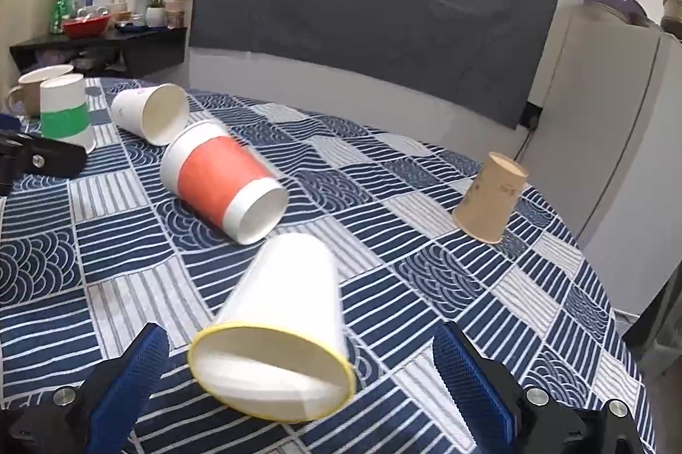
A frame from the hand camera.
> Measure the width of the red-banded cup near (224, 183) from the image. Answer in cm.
It's about 6.5cm across.
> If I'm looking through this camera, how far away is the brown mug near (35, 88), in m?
The brown mug near (35, 88) sits about 0.357m away.
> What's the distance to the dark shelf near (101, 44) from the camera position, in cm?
Depth: 76.6cm.
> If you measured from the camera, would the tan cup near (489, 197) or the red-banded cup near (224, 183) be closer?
The red-banded cup is closer to the camera.
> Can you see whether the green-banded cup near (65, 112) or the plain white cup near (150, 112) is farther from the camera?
The plain white cup is further.
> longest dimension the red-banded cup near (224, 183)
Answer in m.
around 0.109m
